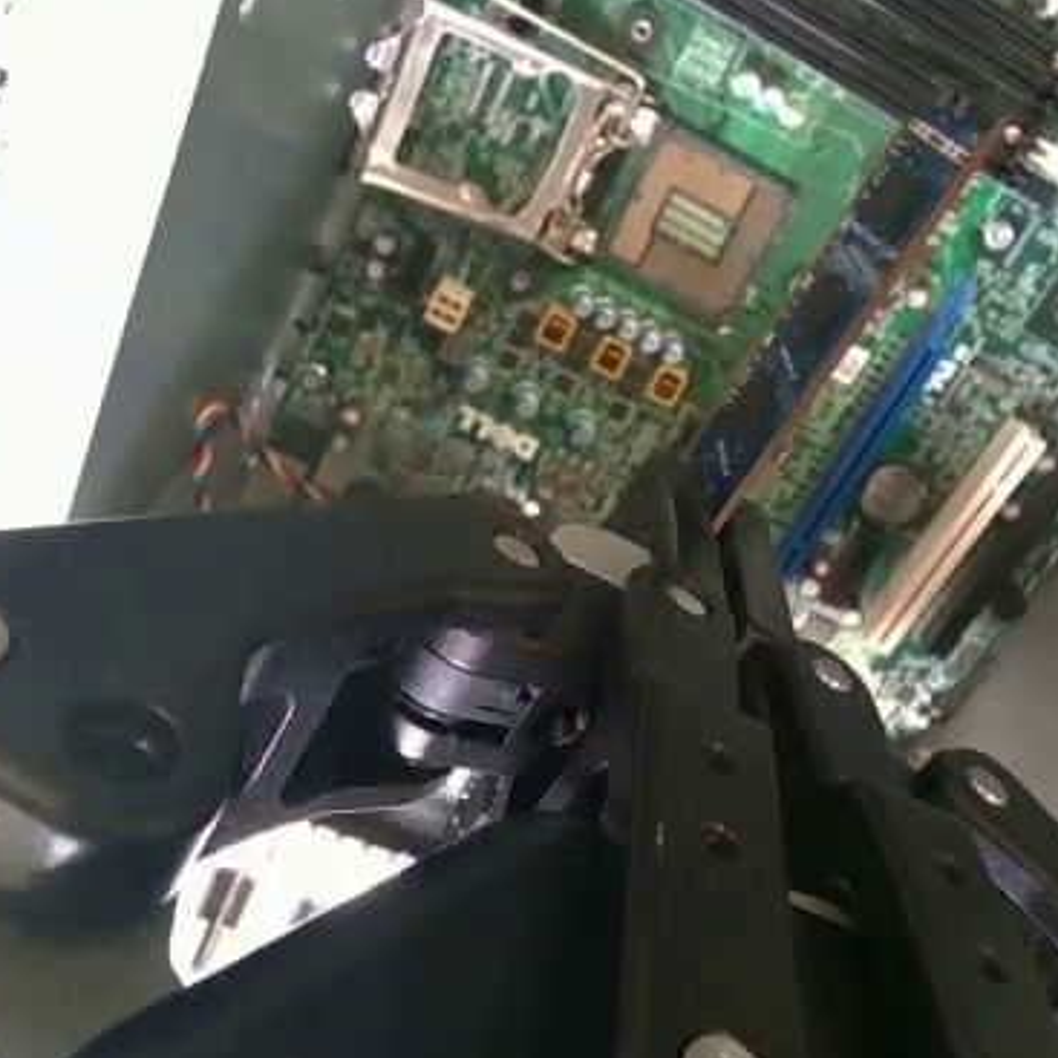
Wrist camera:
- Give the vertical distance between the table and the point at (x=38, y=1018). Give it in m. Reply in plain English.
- Relative to the table, the height of the point at (x=38, y=1018) is 0.138 m.
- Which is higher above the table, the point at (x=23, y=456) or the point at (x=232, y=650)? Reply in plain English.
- The one that's higher is the point at (x=232, y=650).
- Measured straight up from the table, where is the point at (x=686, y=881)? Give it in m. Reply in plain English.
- Relative to the table, the height of the point at (x=686, y=881) is 0.121 m.
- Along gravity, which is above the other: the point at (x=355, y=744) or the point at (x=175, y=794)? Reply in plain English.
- The one that's higher is the point at (x=175, y=794).
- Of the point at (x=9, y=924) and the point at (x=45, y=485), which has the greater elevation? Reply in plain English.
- Of the point at (x=9, y=924) and the point at (x=45, y=485), the point at (x=9, y=924) is higher.
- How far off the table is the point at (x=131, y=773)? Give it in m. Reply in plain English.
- Measured up from the table, the point at (x=131, y=773) is at 0.126 m.
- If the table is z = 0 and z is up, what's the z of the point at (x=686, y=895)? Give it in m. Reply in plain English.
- The point at (x=686, y=895) is 0.123 m above the table.
